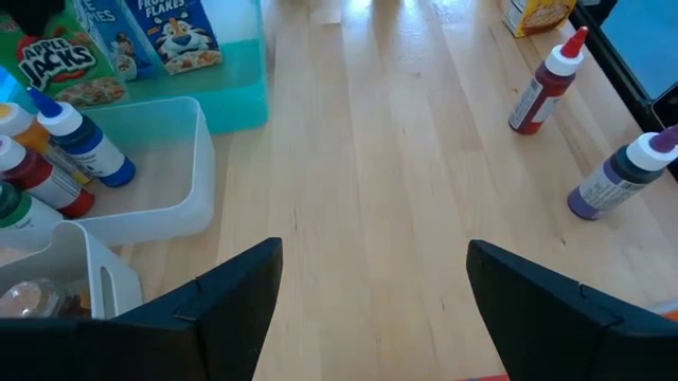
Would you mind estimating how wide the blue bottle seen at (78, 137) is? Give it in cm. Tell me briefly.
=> Probably around 3.5 cm.
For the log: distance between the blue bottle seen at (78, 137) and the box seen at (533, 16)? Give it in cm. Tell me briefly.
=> Estimated: 53.7 cm.
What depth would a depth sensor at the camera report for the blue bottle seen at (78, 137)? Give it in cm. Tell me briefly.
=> It's about 29.8 cm away.
